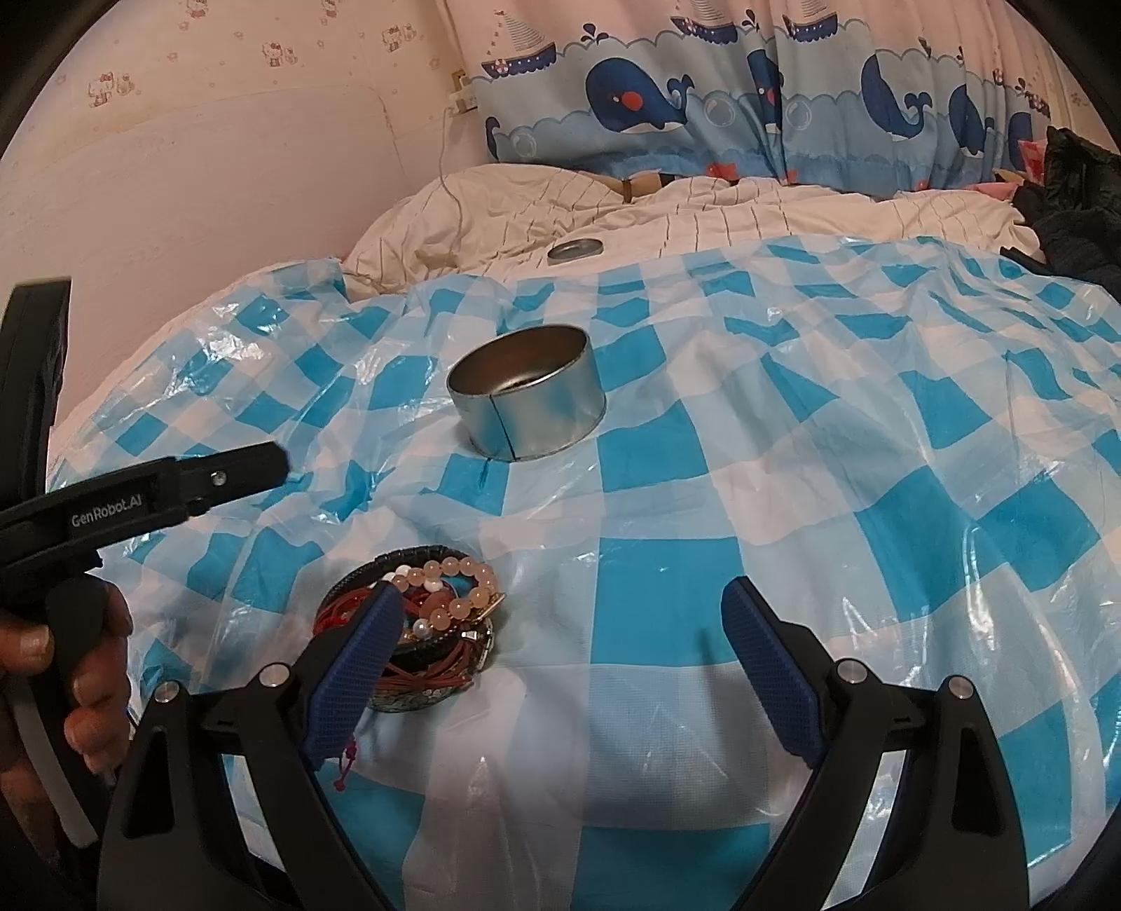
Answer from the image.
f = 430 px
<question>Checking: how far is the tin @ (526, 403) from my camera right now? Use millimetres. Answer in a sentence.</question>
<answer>From where the picture was taken, the tin @ (526, 403) is about 249 mm away.</answer>
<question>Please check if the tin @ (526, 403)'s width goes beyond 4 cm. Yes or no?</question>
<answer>yes</answer>
